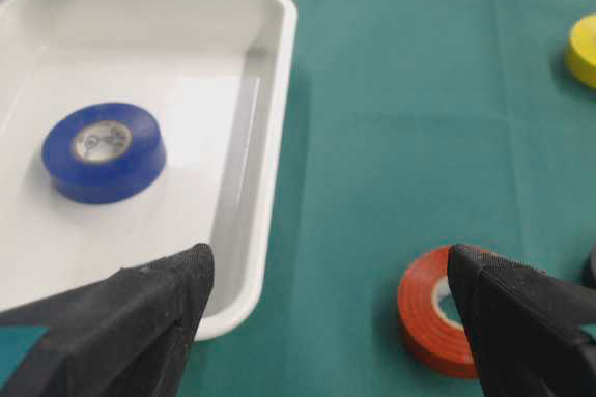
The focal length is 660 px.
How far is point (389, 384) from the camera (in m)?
0.347
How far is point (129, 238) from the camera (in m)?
0.405
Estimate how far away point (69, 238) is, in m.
0.405
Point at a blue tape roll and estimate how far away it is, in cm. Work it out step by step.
Position in the image: (102, 153)
Edges: (47, 167), (161, 139)
Size in pixels = √((161 − 47)² + (167 − 139)²) = 117 px
True size ≈ 7.3 cm
Distance = focal length × true size / size in pixels = 660 × 7.3 / 117 = 41.2 cm
